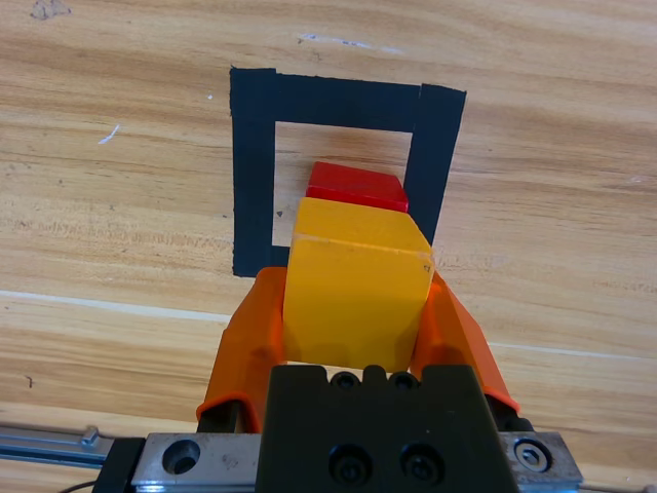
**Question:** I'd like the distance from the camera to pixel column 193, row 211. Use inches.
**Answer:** 8.0 in

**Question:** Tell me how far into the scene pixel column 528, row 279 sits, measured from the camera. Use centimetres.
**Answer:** 21.0 cm

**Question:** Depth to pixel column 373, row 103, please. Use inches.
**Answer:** 6.9 in

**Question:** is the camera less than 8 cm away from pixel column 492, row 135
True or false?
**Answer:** False

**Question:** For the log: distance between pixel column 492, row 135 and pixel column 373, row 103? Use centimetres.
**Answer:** 5.5 cm

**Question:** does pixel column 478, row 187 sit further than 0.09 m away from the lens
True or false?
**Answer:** True

